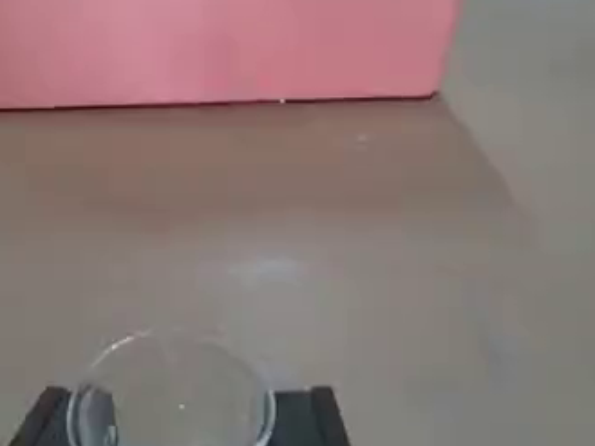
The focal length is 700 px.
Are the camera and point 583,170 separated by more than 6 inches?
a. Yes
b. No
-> a.
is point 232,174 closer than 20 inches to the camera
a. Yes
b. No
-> a.
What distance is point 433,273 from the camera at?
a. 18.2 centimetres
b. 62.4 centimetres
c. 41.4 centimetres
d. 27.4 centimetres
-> d.
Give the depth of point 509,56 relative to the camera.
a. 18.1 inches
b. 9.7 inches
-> a.
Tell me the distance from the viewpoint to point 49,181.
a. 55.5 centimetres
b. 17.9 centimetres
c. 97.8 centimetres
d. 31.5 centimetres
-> d.
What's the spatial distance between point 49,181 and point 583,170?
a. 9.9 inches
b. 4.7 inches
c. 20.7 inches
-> a.
